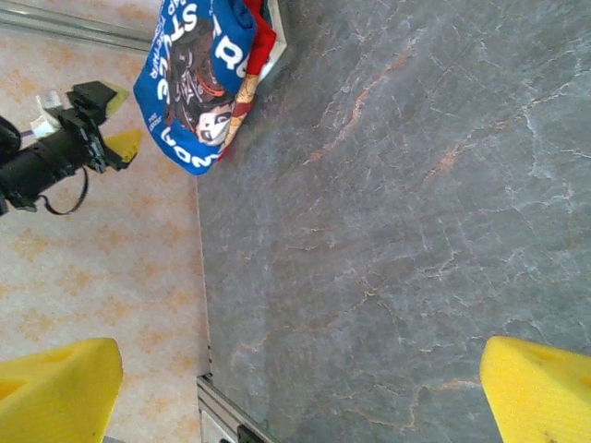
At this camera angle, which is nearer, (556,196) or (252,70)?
(556,196)

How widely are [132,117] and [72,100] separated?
0.869ft

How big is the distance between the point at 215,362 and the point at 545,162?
0.653 metres

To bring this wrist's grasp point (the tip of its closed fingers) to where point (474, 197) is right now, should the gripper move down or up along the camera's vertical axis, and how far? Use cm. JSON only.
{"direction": "up", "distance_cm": 5.1}

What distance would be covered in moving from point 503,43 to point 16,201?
53.7 cm

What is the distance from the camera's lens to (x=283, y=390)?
50.3 cm

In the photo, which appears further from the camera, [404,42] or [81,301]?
[81,301]

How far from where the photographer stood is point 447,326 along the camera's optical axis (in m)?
0.288

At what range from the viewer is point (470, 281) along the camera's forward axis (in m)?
0.270

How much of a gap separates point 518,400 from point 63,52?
852 millimetres

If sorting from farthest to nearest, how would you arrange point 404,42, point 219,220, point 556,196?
1. point 219,220
2. point 404,42
3. point 556,196

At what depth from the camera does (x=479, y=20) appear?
0.824ft

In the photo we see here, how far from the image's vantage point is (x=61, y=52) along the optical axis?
26.55 inches

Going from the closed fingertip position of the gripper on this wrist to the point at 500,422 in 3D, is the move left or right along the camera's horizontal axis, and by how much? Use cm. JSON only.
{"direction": "right", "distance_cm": 4.8}

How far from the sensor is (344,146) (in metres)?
0.370

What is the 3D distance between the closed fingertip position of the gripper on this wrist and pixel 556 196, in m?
0.210

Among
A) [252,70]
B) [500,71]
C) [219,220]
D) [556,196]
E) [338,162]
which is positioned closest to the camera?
[556,196]

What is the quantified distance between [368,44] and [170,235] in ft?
1.959

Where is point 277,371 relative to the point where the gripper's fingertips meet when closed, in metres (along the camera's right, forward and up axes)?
(-0.031, 0.418, -0.183)

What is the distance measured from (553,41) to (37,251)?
772 mm

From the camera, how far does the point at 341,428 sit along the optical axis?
40.5cm

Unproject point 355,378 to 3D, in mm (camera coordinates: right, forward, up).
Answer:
(59, 382, -170)

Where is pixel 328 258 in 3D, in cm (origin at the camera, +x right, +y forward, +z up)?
(3.2, 40.4, -4.5)

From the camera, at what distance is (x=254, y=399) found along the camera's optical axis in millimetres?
576

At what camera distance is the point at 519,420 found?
0.079 metres

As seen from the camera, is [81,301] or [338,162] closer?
[338,162]

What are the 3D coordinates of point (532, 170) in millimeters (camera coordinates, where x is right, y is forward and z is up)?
(150, 231, 31)
